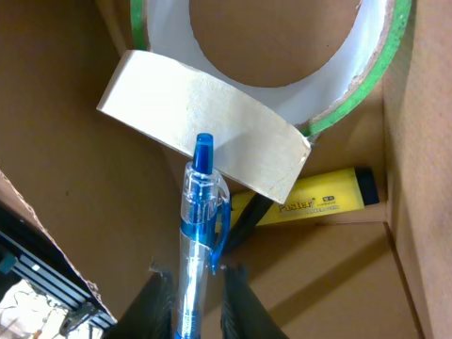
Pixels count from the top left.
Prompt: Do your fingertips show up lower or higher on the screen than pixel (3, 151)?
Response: lower

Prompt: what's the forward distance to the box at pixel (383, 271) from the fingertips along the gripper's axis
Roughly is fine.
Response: about 5 centimeters

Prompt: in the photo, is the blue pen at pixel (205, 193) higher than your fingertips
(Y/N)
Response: Y

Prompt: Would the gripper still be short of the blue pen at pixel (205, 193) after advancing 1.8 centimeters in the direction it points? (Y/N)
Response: N

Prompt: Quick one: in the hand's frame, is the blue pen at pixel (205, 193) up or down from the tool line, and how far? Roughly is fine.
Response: up: 3 centimeters

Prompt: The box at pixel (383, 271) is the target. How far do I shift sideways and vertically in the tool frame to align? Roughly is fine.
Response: right: 9 centimeters, then down: 4 centimeters

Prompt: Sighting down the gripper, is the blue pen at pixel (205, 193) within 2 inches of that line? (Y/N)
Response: Y

